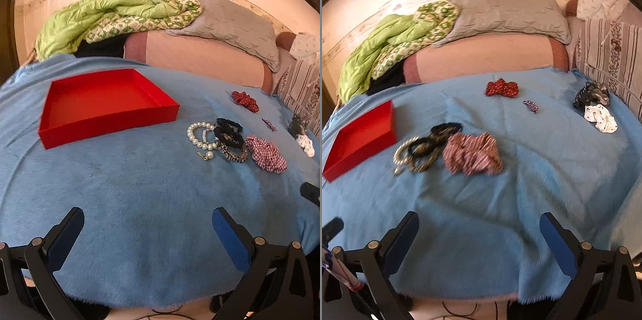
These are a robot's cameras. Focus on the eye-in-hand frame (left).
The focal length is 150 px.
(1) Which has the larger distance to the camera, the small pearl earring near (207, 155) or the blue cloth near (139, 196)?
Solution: the small pearl earring
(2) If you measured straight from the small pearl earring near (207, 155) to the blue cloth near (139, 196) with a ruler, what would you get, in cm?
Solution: 12.1 cm
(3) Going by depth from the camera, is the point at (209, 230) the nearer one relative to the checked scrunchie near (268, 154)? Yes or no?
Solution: yes
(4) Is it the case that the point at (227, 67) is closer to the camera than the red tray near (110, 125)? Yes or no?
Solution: no
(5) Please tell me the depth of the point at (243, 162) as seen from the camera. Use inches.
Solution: 8.6 in
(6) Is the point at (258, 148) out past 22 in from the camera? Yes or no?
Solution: no
